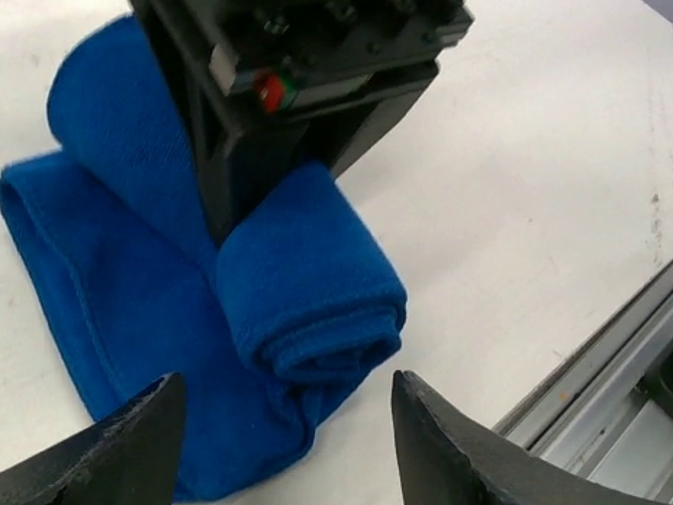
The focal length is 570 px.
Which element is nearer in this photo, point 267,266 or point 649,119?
point 267,266

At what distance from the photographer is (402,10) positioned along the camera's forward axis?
0.146 metres

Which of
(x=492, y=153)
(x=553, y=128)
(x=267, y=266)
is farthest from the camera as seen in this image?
(x=553, y=128)

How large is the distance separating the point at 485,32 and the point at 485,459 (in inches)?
14.36

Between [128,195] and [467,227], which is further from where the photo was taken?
[467,227]

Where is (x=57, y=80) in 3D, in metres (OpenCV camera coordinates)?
(-0.101, -0.062, 0.206)

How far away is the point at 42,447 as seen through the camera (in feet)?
0.591

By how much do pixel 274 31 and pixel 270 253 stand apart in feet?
0.213

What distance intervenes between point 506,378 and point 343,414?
78mm

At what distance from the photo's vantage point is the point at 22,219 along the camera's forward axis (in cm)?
21.5

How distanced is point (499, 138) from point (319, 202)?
195 mm

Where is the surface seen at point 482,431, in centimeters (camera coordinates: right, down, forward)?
(2.7, 3.3, 10.3)

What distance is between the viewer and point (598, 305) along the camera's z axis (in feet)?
0.924

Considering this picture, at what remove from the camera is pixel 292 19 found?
13.2 cm

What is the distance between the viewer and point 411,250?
0.886 feet

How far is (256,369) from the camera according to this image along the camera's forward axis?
170 millimetres

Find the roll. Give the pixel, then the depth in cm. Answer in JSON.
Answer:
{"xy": [311, 282], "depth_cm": 16.0}

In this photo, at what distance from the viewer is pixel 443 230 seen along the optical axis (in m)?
0.283
